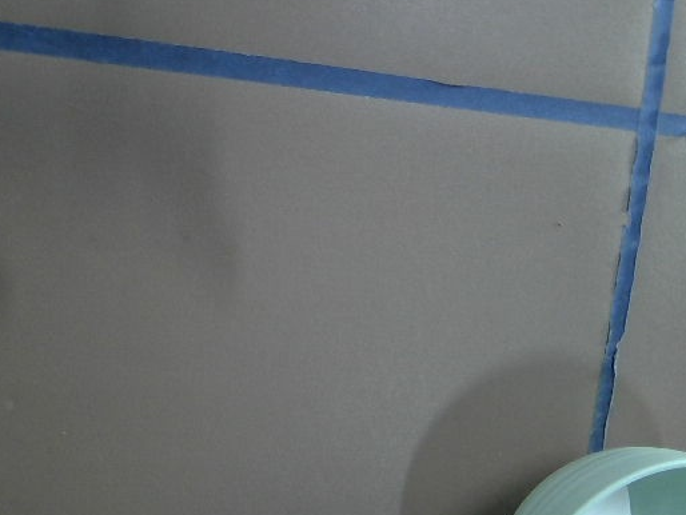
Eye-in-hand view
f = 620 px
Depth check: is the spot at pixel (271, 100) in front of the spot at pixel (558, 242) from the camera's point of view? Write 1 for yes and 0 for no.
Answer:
1
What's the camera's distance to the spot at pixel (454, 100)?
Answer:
260 millimetres.
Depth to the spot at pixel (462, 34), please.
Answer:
257 millimetres.
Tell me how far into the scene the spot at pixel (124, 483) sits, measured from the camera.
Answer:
243 millimetres.
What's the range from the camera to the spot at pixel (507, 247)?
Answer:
274 millimetres.
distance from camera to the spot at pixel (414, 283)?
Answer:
265 millimetres.
